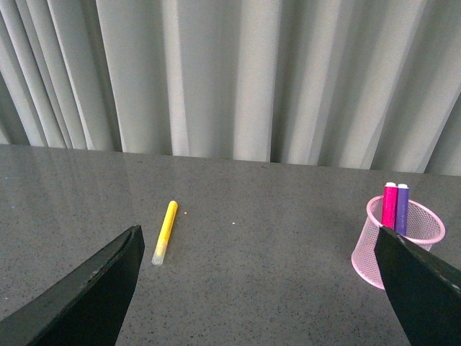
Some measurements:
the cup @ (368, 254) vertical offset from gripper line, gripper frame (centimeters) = 21.1 down
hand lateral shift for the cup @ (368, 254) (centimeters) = 17.7 to the right
